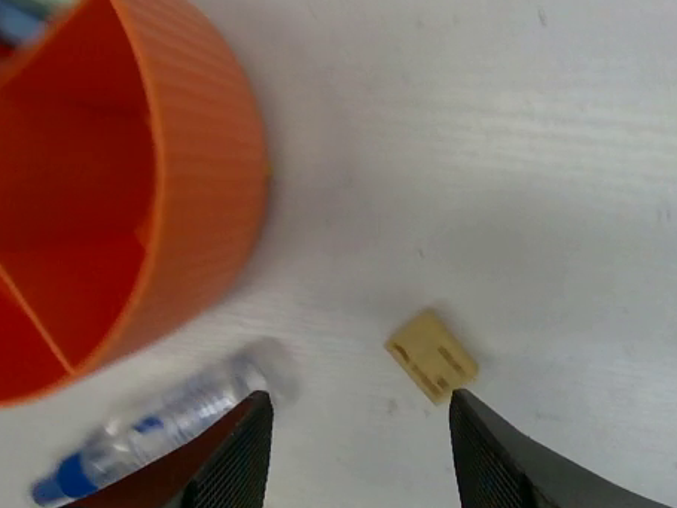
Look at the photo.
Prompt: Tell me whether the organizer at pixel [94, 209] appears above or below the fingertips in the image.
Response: above

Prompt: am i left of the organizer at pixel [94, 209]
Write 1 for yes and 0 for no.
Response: 0

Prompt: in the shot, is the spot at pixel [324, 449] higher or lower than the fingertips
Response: lower

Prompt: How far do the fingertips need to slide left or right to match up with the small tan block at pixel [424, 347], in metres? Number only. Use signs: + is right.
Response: 0.024

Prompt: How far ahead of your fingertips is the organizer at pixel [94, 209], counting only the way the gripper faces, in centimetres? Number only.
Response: 6.5

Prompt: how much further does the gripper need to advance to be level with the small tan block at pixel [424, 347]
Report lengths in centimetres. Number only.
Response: 5.3

